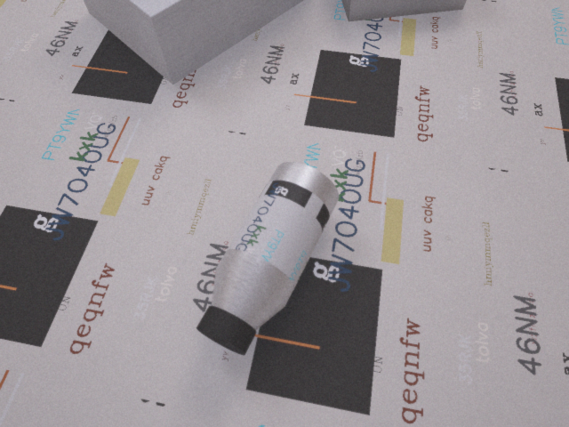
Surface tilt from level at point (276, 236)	12 deg
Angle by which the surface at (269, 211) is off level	17 deg
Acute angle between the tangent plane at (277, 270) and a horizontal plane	36 deg
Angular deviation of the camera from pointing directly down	29 deg
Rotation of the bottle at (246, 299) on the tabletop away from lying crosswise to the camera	64 deg
